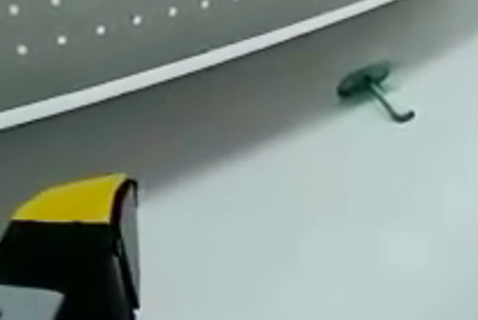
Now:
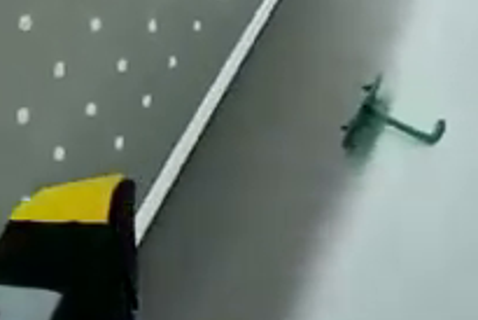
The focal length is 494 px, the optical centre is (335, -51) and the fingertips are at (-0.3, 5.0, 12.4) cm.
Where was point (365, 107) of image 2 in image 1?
[367, 80]
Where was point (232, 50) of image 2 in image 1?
[287, 25]
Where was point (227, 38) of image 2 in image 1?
[286, 17]
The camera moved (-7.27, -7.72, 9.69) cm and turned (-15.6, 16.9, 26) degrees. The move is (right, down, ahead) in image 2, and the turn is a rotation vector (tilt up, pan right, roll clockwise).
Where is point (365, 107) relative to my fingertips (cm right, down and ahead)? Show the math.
Same point in image 1: (367, 80)
Lens distortion: small
Without the rotation = (367, 80) rotated by (15.6, -16.9, -26) degrees = (248, -47)
Disparity in y = -47 − 107 = -154 px
Pixels from centre = -47 − (-51) = 4 px
Depth = (focal length × move down − pixels from centre × move ahead) ÷ disparity = (494 × (-7.72) − 4 × 9.69) ÷ (-154) = (-3813.68 − 38.76) ÷ (-154) = -3852.44 ÷ (-154) = 25.0 cm
Right of the camera ≈ 1.6 cm
Down from the camera ≈ 8.3 cm
From the fingertips = (right, down, depth) − fingertips = (1.6, 8.3, 25.0) − (-0.3, 5.0, 12.4) = (1.9, 3.3, 12.6) cm
Between the fingers? no
